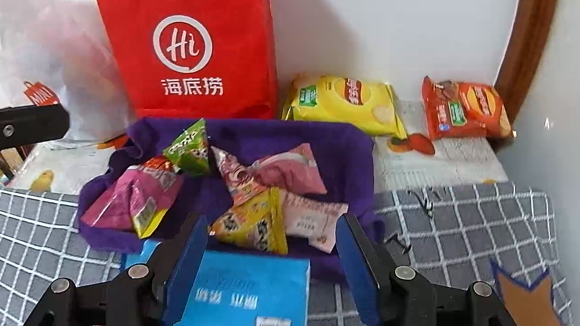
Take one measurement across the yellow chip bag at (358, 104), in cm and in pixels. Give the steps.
Actual size ≈ 17.4 cm
Endpoints: (289, 91), (398, 113)
Size in pixels = sqrt((398 - 289)^2 + (113 - 91)^2) = 111 px
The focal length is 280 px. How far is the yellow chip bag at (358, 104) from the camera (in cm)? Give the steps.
Depth = focal length * actual size / size in pixels = 280 * 17.4 / 111 = 43.9 cm
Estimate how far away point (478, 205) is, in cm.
29.1
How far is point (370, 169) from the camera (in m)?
0.321
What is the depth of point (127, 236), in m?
0.258
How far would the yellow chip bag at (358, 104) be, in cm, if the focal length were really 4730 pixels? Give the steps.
Depth = focal length * actual size / size in pixels = 4730 * 17.4 / 111 = 741.5 cm
